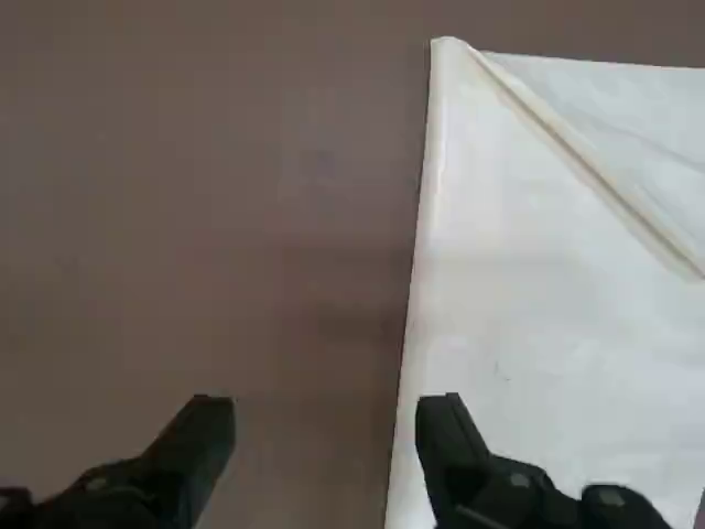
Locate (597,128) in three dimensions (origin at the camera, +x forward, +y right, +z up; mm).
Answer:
(504, 288, 168)

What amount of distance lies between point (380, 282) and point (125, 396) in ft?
1.26

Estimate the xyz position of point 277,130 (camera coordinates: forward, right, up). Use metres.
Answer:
(0.521, -0.097, 0.170)

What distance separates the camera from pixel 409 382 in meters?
0.56

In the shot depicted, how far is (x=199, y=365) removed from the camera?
1.878 feet

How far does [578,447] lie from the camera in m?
0.58

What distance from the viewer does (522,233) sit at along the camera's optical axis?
53.0cm

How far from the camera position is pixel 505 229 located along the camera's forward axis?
52.9 cm

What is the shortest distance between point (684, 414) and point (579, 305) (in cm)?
21.1

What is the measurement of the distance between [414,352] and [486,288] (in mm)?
123

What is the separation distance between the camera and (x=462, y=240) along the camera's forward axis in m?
0.53

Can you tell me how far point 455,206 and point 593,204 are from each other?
17.0cm

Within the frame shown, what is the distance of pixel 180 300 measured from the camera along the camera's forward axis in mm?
560

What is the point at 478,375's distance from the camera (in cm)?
56.1

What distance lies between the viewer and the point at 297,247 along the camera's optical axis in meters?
0.54

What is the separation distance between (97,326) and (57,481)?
239mm

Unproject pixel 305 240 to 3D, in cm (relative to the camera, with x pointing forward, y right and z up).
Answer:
(54.2, -6.4, 3.6)

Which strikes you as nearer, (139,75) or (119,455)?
(139,75)

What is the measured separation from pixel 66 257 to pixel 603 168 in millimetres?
688

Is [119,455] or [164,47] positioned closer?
[164,47]
